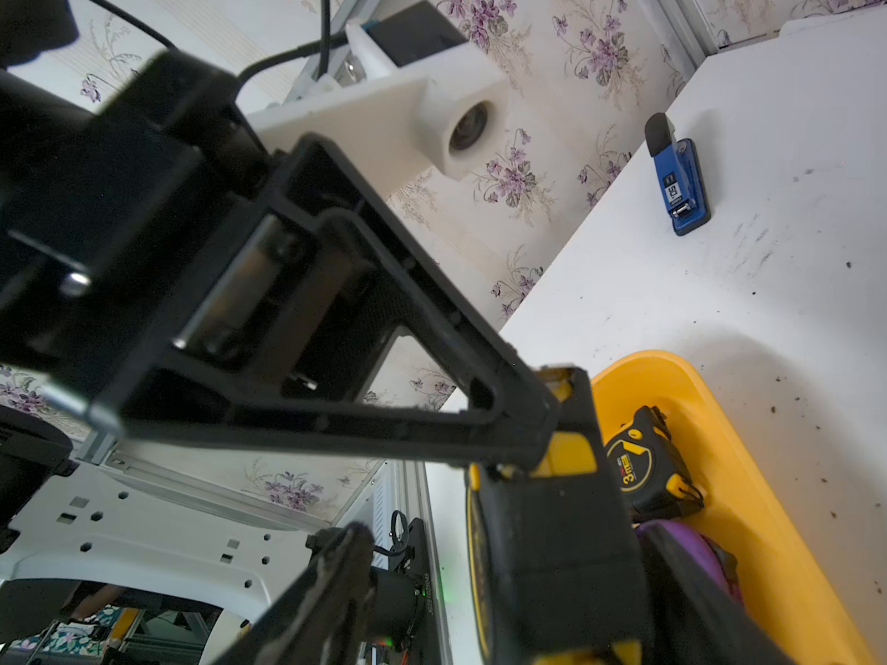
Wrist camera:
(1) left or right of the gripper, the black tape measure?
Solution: right
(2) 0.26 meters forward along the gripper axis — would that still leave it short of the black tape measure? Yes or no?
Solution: No.
